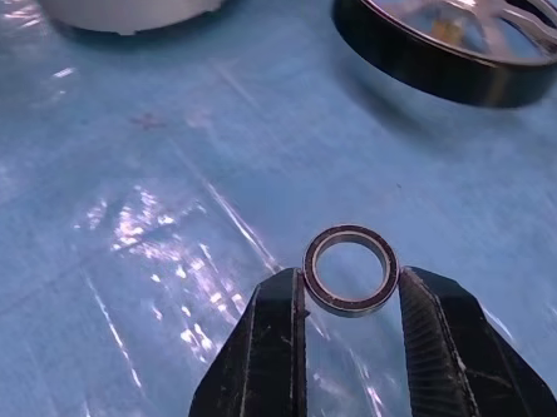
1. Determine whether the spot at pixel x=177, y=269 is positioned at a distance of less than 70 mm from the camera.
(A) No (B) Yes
(A) No
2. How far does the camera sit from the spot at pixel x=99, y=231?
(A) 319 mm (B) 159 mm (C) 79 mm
(B) 159 mm
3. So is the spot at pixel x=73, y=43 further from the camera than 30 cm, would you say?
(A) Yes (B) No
(B) No
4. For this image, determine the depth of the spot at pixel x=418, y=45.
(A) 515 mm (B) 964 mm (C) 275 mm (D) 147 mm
(D) 147 mm
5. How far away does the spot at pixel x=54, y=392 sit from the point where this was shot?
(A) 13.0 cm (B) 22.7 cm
(A) 13.0 cm
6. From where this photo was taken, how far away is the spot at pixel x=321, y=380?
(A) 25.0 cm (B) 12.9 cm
(B) 12.9 cm
